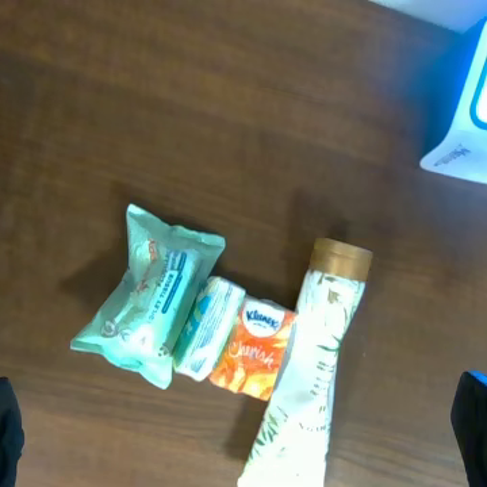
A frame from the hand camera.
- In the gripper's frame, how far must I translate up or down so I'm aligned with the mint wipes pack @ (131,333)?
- Go 12.7 cm down.
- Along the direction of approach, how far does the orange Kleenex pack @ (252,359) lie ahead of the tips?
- 20.1 cm more.
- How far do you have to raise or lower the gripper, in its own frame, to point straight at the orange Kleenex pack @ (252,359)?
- Move 16.2 cm down.
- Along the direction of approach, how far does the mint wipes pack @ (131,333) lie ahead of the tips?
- 18.7 cm more.
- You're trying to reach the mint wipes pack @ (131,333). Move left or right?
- Should be left.
